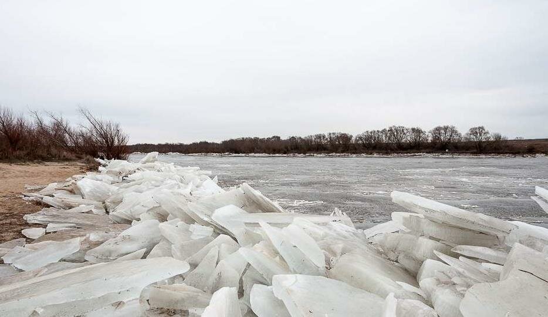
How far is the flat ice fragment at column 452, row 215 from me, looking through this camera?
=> 2.78 m.
